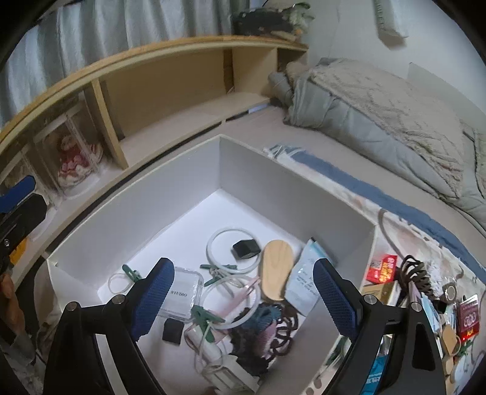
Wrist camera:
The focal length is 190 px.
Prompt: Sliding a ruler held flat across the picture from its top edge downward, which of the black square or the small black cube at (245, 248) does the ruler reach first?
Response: the small black cube

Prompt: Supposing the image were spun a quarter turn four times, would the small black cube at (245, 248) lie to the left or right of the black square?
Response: right

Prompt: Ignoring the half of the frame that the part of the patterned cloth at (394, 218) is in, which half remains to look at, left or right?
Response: left

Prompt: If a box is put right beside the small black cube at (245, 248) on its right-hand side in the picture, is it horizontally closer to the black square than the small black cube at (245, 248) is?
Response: no

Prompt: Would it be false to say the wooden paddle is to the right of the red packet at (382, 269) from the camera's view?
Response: yes

